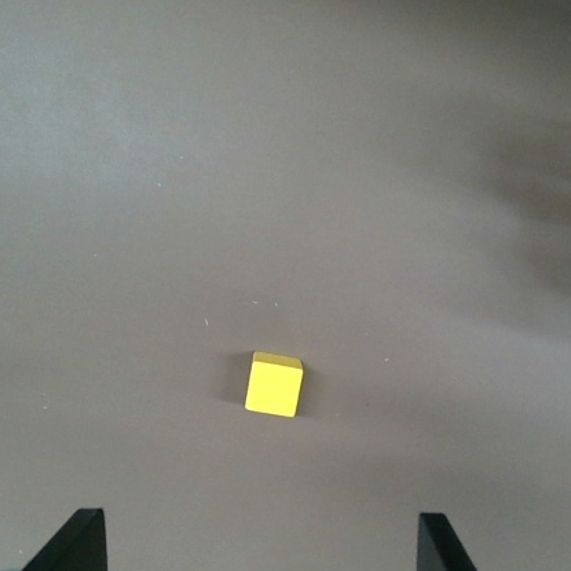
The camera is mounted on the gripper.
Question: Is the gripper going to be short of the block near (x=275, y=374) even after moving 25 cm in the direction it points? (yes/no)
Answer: Yes.

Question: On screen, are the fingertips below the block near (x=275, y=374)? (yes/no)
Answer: Yes.

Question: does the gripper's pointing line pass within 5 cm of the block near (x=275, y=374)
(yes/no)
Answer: Yes.

